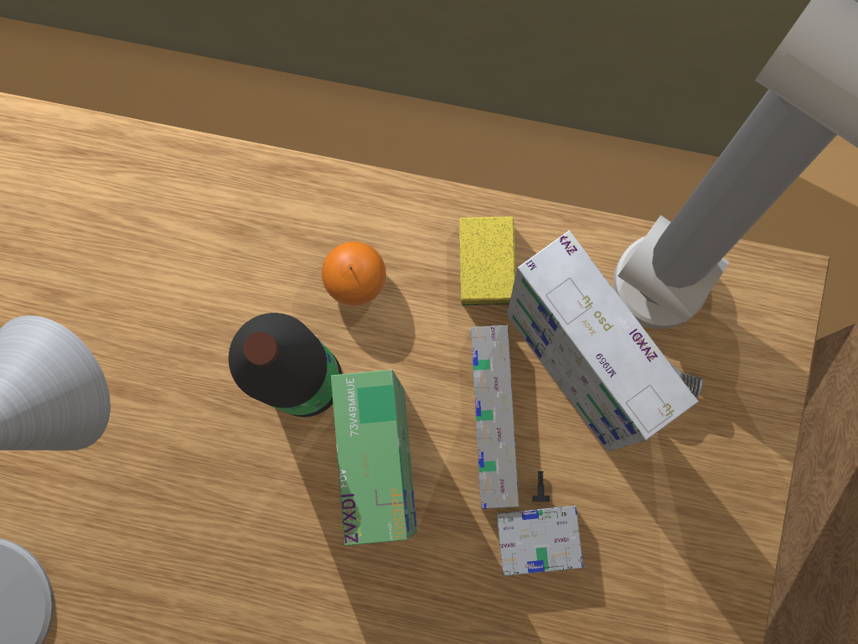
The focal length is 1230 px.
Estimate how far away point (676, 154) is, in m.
2.164
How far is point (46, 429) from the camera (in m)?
1.046
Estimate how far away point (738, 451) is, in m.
1.398
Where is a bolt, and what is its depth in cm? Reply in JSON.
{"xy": [540, 490], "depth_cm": 138.6}
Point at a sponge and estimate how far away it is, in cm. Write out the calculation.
Position in the image: (487, 260)
Edge pixels: (486, 217), (488, 304)
Size in the image = √((488 - 486)² + (304 - 217)²) = 87 px
Physical size ≈ 9.9 cm
Depth = focal length × physical size / size in the image = 1230 × 9.9 / 87 = 140.0 cm
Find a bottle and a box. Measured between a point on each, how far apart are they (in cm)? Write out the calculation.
Bottle: pixel (283, 365), depth ≈ 114.9 cm
Box: pixel (595, 346), depth ≈ 111.0 cm
Difference in the image plane ≈ 28.7 cm
Depth difference = 114.9 - 111.0 = 3.9 cm
Total distance = √(difference in the image plane² + depth difference²) = √(28.7² + 3.9²) = 29.0 cm
